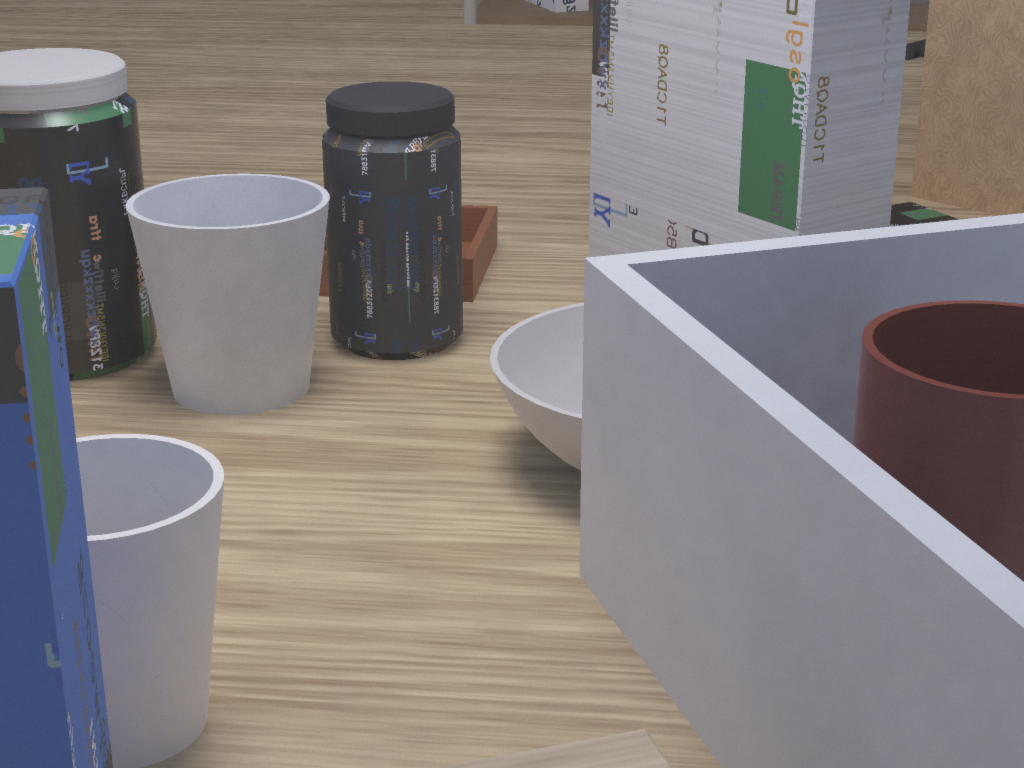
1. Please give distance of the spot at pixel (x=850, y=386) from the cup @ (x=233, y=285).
26.6 centimeters
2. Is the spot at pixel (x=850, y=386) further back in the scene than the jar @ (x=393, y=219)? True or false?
false
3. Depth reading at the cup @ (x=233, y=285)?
68.9 centimeters
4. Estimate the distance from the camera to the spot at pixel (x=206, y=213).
75.4 centimeters
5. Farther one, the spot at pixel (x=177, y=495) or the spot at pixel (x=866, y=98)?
the spot at pixel (x=866, y=98)
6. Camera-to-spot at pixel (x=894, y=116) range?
74.8 centimeters
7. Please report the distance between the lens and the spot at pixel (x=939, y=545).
35.4 centimeters
